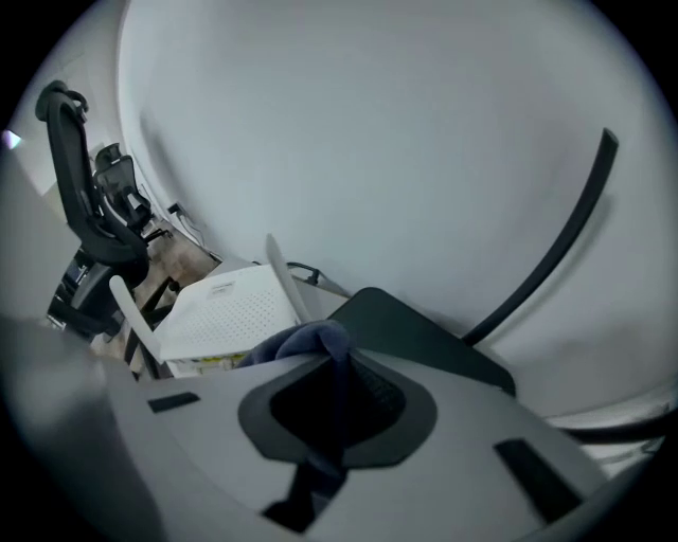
Does the dark blue cloth at pixel [303, 341] lie beyond 5 cm of the camera?
yes
Does the spot at [300, 229] sit beyond the 40 cm mark from the camera?
no
Between the spot at [301, 129] and the spot at [283, 296], which is further from where the shot was taken?
The spot at [283, 296], I'd say.
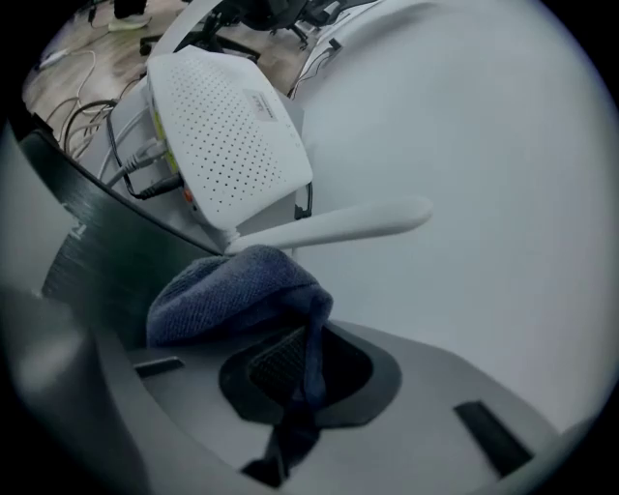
Does the spot at [368, 293] lie beyond 7 cm of the camera?
yes
Does the spot at [338, 153] sit beyond the 9 cm mark from the camera?
yes
Between the spot at [436, 334] and the spot at [381, 276], which is further from where the shot was taken?
The spot at [381, 276], I'd say.
